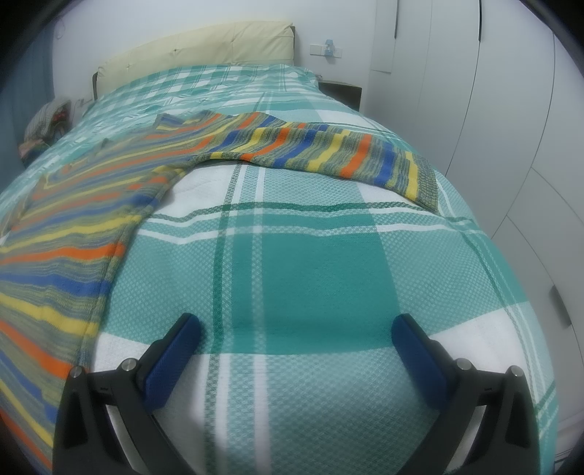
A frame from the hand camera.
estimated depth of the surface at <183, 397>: 7.1 centimetres
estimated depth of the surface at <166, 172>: 18.1 centimetres
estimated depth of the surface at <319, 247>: 12.8 centimetres
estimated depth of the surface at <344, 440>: 6.3 centimetres
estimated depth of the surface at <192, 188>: 17.2 centimetres
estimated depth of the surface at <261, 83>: 79.8 centimetres
